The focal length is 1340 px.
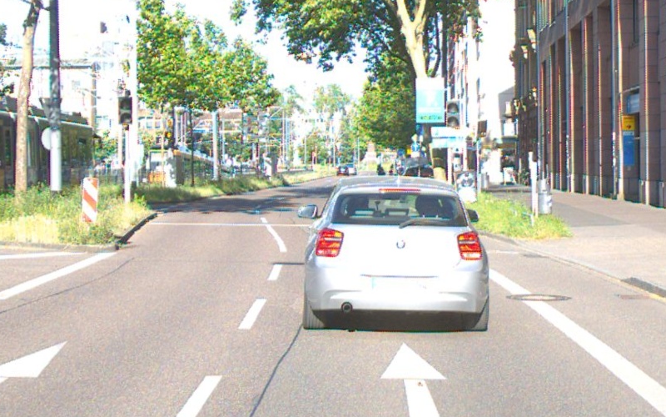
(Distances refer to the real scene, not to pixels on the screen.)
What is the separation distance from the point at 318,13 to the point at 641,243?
115ft

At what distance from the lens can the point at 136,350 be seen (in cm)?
1137

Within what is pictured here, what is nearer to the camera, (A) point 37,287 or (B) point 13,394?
(B) point 13,394

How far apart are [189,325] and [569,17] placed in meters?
52.4

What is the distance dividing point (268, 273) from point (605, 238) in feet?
31.3

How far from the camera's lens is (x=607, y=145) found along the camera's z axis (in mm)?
53883

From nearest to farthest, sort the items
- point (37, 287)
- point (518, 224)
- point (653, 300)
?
point (653, 300), point (37, 287), point (518, 224)

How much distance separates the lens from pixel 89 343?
12.0 m

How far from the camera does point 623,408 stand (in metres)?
8.63

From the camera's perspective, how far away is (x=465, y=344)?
11787 mm

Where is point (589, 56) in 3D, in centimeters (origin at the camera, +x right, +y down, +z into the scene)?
(1112, -625, 5747)

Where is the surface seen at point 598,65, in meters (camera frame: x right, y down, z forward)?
(10.77, -5.51, 53.74)

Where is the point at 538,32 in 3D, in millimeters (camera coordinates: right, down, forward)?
(12092, -9900, 78449)

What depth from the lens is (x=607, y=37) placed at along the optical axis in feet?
176

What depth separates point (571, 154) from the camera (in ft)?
209

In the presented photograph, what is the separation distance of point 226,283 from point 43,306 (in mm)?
3390

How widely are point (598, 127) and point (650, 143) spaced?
11.7m

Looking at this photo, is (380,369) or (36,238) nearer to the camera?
(380,369)

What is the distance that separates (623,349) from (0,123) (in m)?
33.5

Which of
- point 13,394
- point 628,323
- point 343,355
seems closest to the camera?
point 13,394

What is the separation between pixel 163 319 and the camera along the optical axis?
13.9m

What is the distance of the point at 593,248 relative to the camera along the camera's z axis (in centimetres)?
2517

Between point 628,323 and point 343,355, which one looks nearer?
point 343,355
